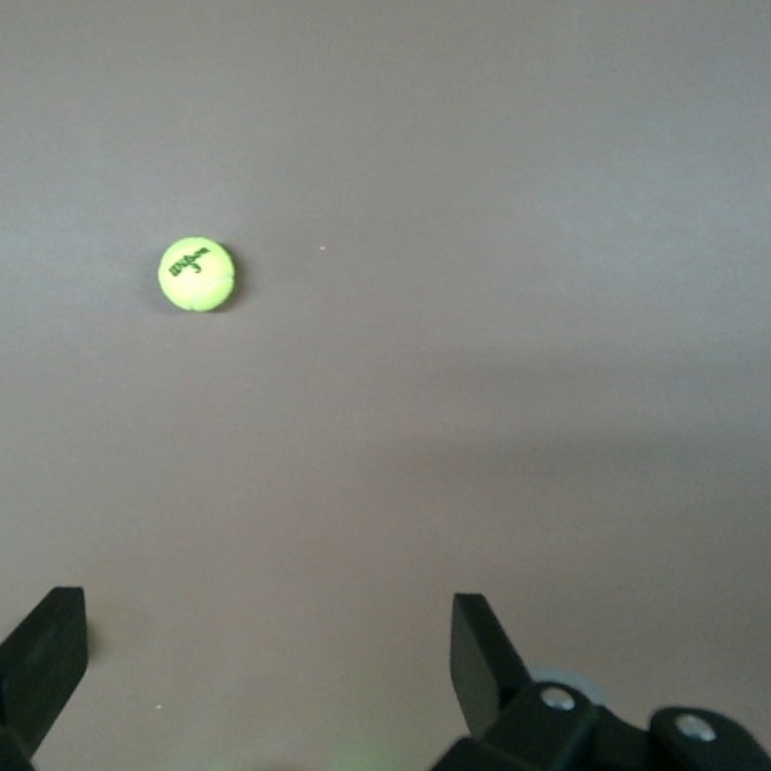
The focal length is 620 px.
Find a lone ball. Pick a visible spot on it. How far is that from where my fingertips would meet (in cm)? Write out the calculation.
Where the fingertips would meet: at (269, 627), depth: about 16.4 cm
Lone ball: at (195, 273), depth: about 56.3 cm
Forward = object depth - fingertip depth = 56.3 - 16.4 = 39.9 cm
Right of the fingertips: about -9.2 cm
Down from the fingertips: about -16.9 cm
Distance = sqrt(forward^2 + right^2 + down^2) = sqrt(39.9^2 + (-9.2)^2 + (-16.9)^2) = 44.3 cm
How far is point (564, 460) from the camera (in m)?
0.647
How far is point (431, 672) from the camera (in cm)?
68.3
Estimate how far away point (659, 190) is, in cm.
60.6
